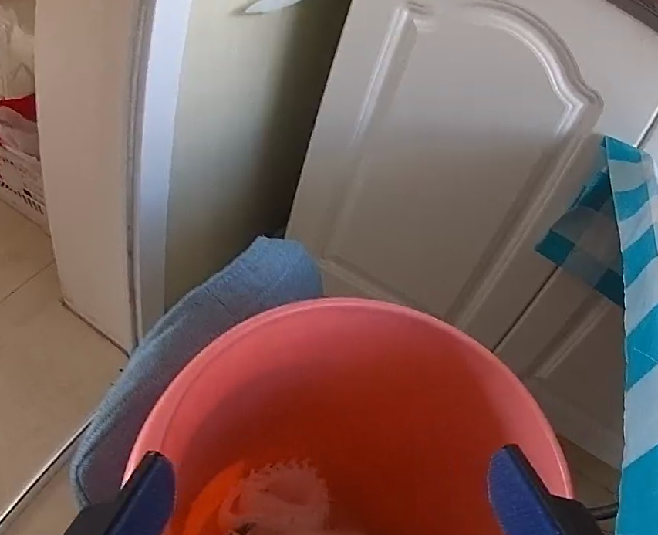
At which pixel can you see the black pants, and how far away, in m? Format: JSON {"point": null, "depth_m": null}
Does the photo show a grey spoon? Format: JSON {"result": false}
